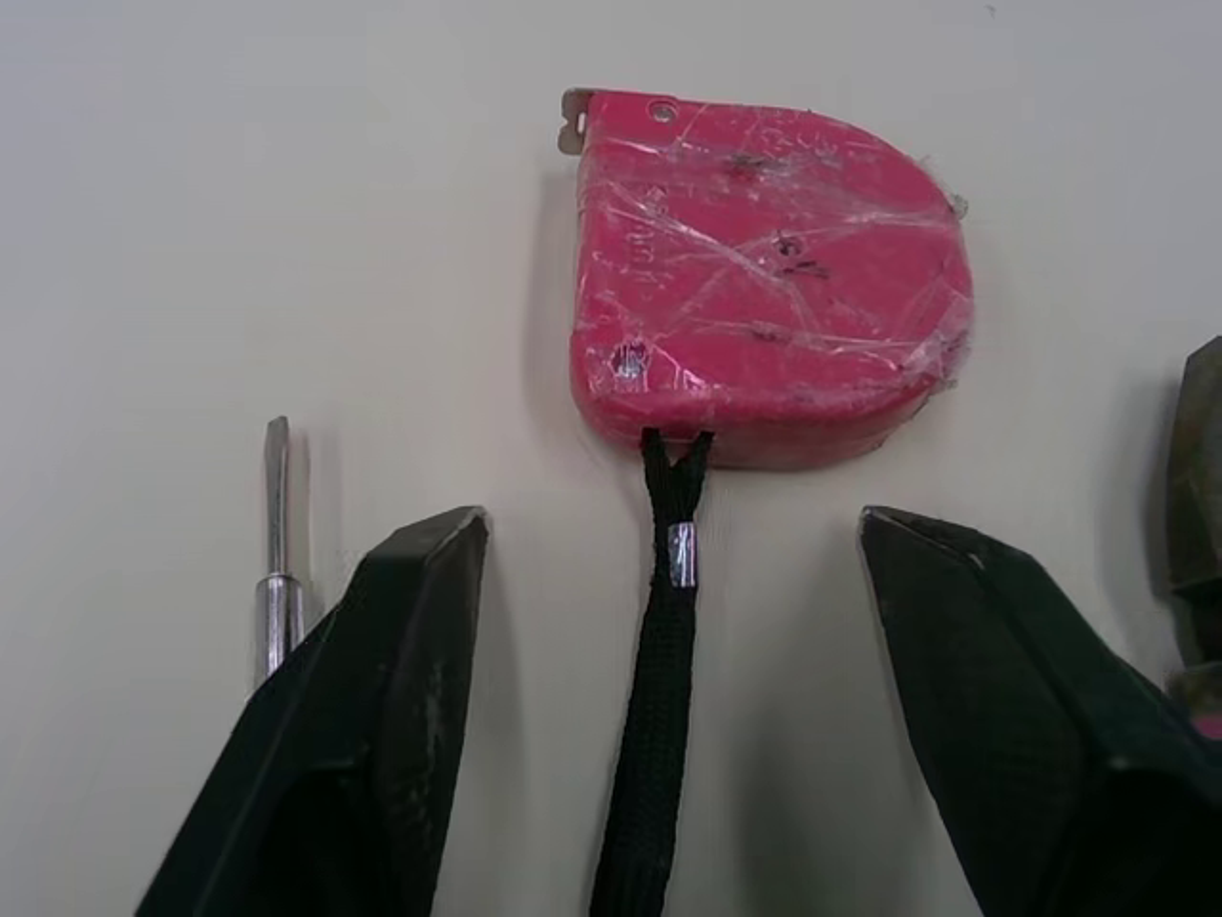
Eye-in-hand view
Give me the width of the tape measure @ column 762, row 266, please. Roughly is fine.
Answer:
The tape measure @ column 762, row 266: about 5 centimetres.
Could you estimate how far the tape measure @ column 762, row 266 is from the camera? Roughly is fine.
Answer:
Roughly 10 centimetres.
